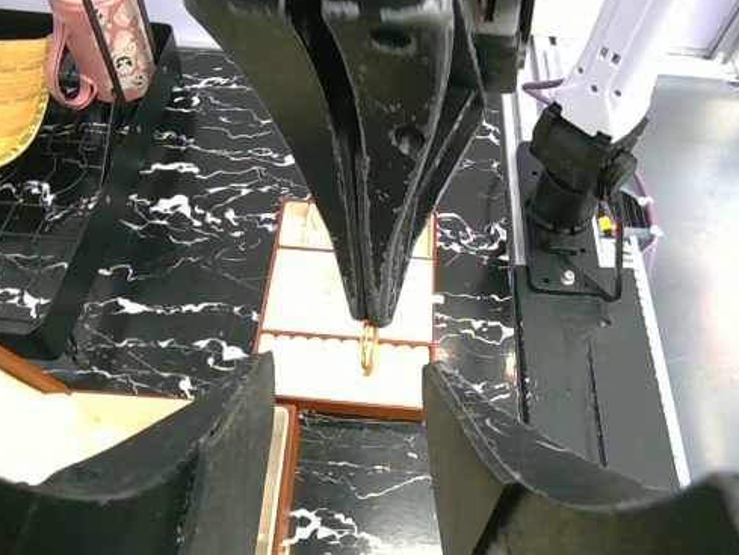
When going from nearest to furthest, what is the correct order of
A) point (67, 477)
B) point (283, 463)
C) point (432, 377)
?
point (67, 477) → point (432, 377) → point (283, 463)

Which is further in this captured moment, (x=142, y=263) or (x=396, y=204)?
(x=142, y=263)

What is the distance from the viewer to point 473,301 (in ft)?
1.86

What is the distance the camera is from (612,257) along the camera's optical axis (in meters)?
0.60

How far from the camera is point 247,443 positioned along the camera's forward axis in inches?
4.42

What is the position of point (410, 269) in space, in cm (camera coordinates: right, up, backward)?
(3.8, 0.7, -55.5)

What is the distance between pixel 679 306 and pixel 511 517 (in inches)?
22.72

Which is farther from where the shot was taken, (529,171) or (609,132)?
(529,171)

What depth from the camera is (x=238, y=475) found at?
0.337 ft

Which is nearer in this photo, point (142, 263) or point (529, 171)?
point (142, 263)

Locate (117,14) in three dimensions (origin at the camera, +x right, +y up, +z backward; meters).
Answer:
(-0.251, 0.261, -0.585)

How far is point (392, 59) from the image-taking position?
0.370ft

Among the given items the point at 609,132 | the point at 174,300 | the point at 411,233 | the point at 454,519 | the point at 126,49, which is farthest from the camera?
the point at 126,49

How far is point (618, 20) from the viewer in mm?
426

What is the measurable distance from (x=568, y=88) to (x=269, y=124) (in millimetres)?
345

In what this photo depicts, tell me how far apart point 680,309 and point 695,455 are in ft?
0.48

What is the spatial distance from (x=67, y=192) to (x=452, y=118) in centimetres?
56.1

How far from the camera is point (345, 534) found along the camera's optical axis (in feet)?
1.45

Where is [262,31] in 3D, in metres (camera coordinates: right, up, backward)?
(-0.020, 0.047, -0.112)

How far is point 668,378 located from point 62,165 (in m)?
0.65

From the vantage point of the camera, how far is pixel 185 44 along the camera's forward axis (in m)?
0.76

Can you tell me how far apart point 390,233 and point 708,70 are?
0.80m

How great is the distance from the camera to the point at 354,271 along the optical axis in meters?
0.18
